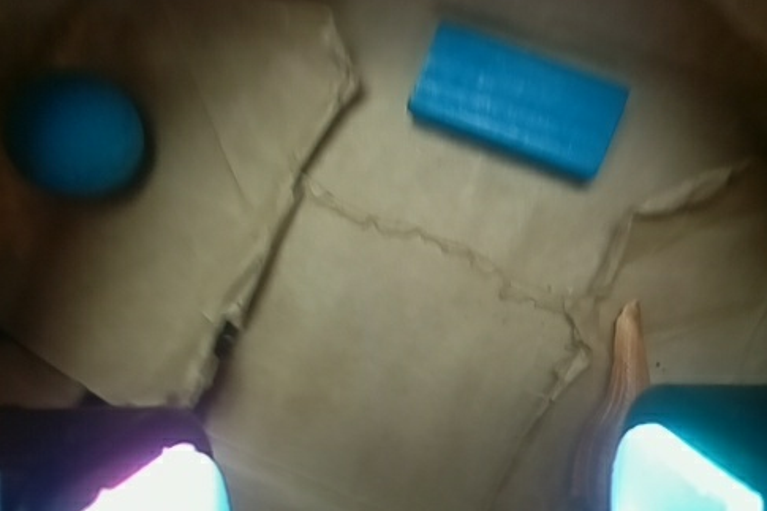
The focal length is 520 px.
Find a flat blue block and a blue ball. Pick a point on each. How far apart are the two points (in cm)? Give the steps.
Flat blue block: pixel (517, 97), depth ≈ 16.1 cm
Blue ball: pixel (78, 133), depth ≈ 16.9 cm
Offset in the image plane ≈ 14.4 cm
Depth offset = 16.9 - 16.1 = 0.8 cm
Total distance = sqrt(offset in the image plane^2 + depth offset^2) = sqrt(14.4^2 + 0.8^2) = 14.4 cm
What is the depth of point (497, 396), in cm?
17.2
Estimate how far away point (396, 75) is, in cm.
17.5
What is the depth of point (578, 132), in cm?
15.9
